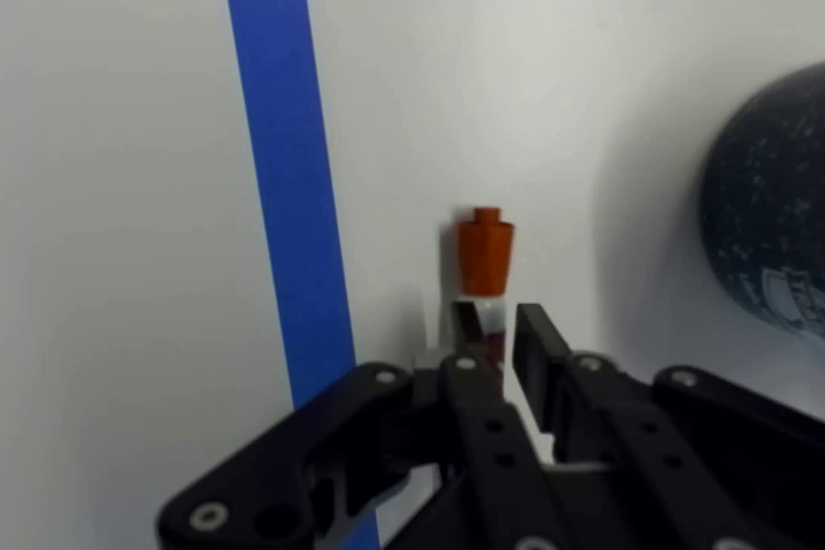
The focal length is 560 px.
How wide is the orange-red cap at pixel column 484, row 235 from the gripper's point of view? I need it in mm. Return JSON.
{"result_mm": 17}

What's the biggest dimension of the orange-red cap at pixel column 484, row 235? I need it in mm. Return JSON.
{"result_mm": 29}

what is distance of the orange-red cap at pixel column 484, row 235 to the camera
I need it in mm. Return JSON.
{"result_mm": 179}

